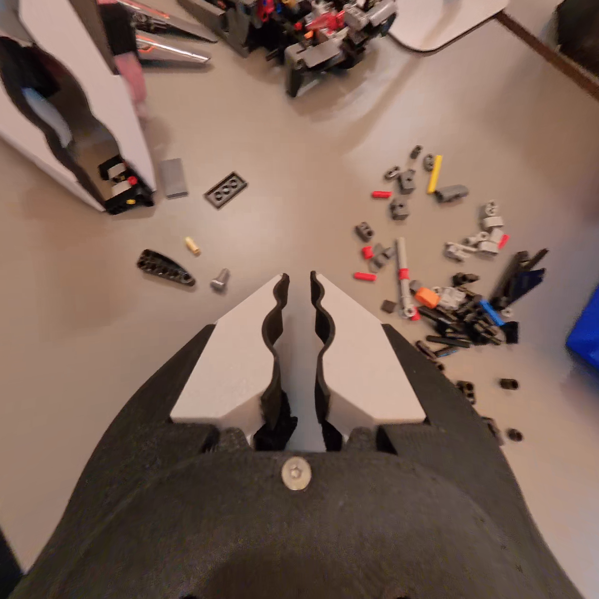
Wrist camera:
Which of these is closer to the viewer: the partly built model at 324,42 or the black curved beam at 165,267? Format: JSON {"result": "black curved beam"}
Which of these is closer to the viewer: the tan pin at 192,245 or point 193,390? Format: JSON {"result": "point 193,390"}
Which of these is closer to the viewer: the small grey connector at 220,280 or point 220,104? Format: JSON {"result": "small grey connector at 220,280"}
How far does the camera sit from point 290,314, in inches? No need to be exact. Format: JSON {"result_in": 7}
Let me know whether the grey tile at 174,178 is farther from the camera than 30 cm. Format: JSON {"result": false}
